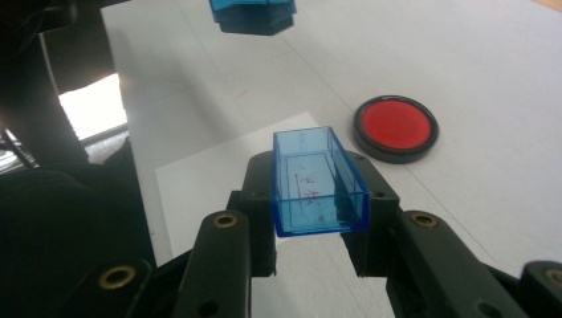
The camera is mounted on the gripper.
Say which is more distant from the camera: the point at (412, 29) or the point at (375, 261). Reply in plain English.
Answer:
Between the point at (412, 29) and the point at (375, 261), the one lying at greater depth is the point at (412, 29).
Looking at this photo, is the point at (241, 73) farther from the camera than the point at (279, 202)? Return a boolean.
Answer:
true
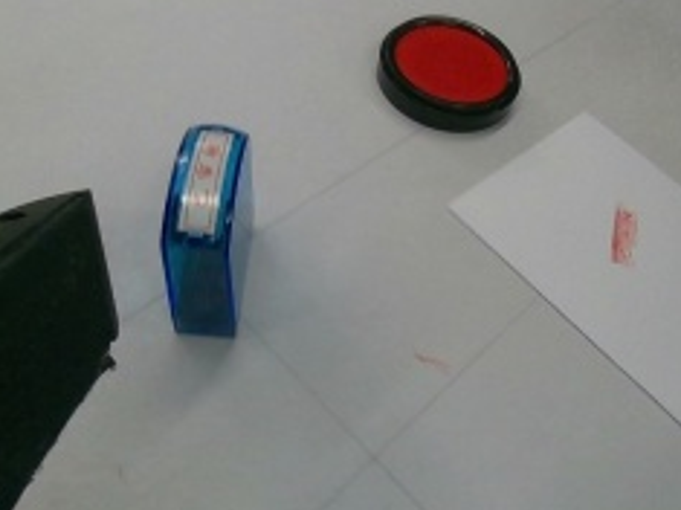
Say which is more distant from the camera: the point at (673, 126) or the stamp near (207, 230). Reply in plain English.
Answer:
Between the point at (673, 126) and the stamp near (207, 230), the one lying at greater depth is the point at (673, 126).
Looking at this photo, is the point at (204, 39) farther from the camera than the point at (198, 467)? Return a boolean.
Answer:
true
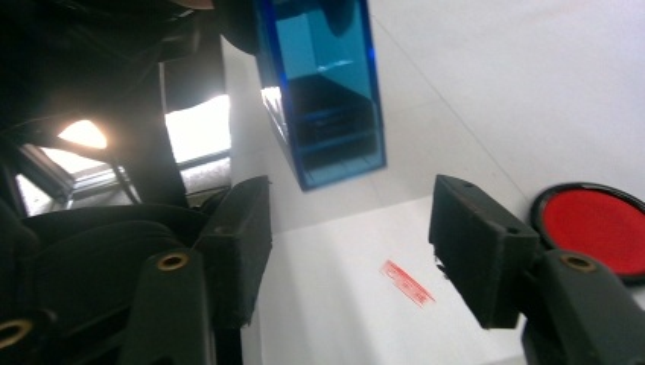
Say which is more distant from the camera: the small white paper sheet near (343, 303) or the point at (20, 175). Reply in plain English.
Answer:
Between the small white paper sheet near (343, 303) and the point at (20, 175), the one lying at greater depth is the point at (20, 175).
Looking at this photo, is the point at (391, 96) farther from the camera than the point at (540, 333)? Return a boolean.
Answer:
true
